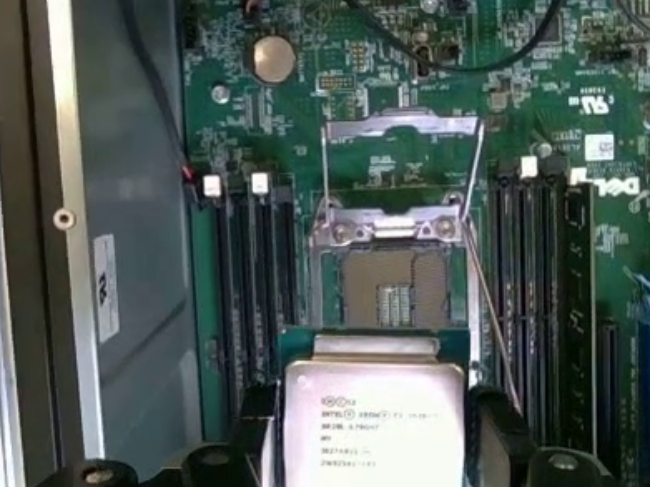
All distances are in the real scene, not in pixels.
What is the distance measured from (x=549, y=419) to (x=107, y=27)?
250 millimetres

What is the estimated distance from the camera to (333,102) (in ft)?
0.95

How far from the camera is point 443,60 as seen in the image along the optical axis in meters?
0.29

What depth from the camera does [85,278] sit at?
147 mm

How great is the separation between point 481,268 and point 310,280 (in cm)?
7.6

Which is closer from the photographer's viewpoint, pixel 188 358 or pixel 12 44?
pixel 12 44

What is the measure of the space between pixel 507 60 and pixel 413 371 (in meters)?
0.18

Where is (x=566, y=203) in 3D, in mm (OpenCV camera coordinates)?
(106, -18, 287)

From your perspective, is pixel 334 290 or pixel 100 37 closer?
pixel 100 37

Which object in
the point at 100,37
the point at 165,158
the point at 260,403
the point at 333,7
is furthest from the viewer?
the point at 333,7

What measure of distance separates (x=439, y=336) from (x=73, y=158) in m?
0.09

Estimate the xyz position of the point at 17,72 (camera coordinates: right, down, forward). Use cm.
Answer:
(-6.7, -3.7, 14.0)

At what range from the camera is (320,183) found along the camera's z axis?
11.63 inches

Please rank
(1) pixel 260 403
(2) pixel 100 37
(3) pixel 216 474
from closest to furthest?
(3) pixel 216 474, (1) pixel 260 403, (2) pixel 100 37

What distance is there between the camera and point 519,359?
0.30 m

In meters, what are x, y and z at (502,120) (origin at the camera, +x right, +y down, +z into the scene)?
(0.080, -0.055, 0.291)

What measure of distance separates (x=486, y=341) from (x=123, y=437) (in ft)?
0.55

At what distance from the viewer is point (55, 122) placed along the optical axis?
0.14 meters

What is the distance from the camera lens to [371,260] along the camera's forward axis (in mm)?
295

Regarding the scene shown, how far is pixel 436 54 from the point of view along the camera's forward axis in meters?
0.29

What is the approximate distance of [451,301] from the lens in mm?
299

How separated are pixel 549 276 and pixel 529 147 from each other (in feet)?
0.19

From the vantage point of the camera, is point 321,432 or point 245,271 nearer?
point 321,432
